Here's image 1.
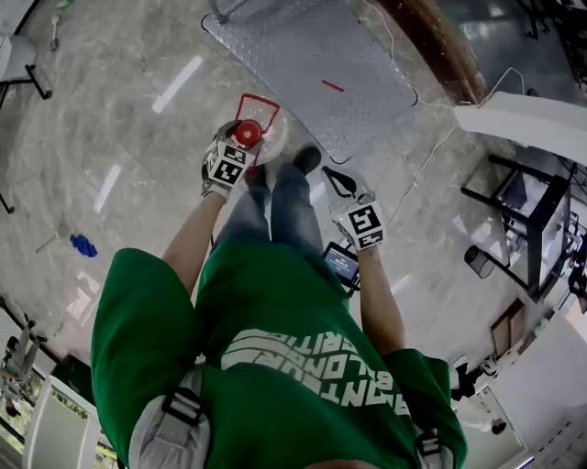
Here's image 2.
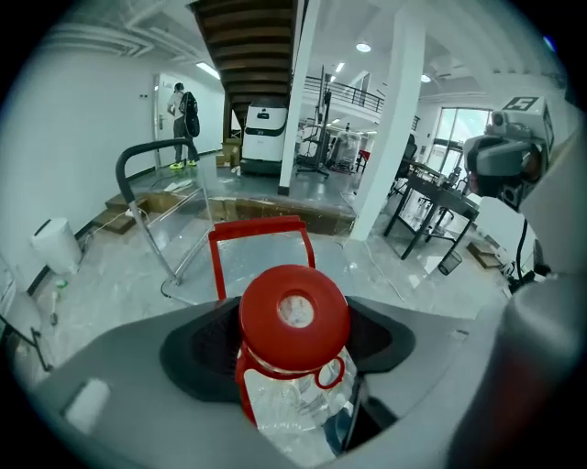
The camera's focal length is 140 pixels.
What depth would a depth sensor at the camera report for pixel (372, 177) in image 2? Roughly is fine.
1.1 m
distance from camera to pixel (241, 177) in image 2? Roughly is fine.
1.8 m
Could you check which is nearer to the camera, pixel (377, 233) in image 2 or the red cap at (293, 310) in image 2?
The red cap at (293, 310) in image 2
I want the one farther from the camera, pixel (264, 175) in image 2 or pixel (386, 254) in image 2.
Pixel (264, 175) in image 2
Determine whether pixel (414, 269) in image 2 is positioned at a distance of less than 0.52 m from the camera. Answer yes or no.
No
